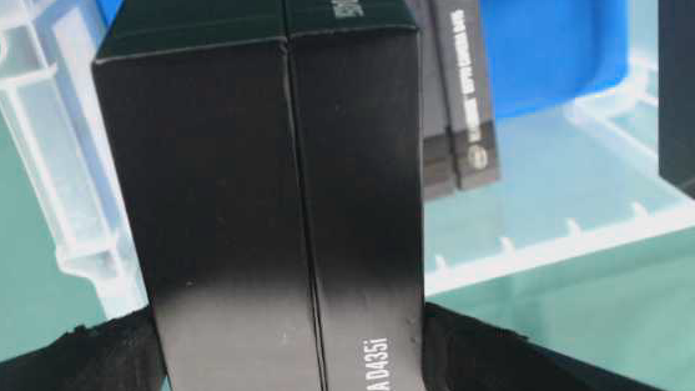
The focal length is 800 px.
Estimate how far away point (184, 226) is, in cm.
14.0
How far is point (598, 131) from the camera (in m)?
0.43
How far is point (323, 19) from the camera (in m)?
0.13
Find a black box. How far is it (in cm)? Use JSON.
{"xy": [354, 46], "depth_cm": 12.3}
